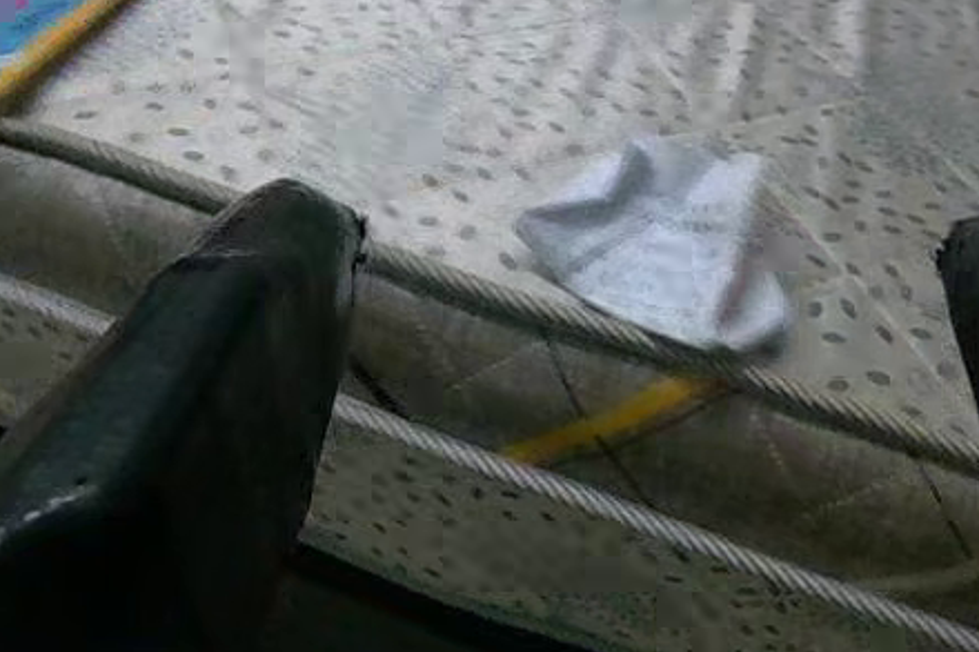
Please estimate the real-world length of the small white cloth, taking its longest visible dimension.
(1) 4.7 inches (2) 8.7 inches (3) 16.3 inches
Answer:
(1) 4.7 inches
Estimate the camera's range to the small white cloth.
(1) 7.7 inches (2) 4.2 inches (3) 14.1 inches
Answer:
(3) 14.1 inches
